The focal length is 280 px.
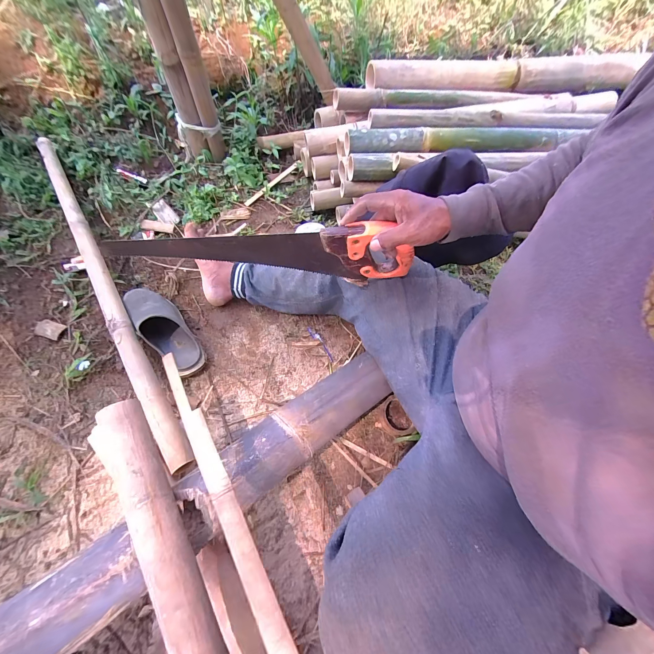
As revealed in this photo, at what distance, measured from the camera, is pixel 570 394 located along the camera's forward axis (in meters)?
0.18

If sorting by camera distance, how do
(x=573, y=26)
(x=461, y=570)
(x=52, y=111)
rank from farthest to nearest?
(x=573, y=26), (x=52, y=111), (x=461, y=570)

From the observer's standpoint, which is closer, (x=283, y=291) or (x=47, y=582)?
(x=47, y=582)

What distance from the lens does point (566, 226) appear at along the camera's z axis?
21.1 cm

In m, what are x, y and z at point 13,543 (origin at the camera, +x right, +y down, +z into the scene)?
(-0.596, 0.410, 0.538)

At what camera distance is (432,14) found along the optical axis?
1111mm

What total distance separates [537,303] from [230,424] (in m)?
0.59

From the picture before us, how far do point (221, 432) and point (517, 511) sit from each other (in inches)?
21.15

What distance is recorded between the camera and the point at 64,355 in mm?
691

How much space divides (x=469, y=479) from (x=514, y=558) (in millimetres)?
72

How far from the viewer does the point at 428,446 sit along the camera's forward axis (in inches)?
13.57

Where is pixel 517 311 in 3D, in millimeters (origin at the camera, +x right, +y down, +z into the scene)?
(166, -13, 247)

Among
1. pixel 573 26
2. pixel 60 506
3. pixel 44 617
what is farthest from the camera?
pixel 573 26

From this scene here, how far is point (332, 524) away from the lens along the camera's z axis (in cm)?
54.5

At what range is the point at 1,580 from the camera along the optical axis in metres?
0.51

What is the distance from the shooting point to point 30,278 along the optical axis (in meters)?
0.80

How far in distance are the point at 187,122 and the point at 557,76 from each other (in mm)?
1219

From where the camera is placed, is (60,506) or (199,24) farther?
(199,24)

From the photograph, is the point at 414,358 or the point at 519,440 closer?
the point at 519,440

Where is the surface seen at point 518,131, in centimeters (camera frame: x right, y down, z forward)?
(52.4, -53.6, 77.6)

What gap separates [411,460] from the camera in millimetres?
339

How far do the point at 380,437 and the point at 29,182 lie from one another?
1.27 metres

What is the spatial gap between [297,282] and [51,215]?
0.88 meters
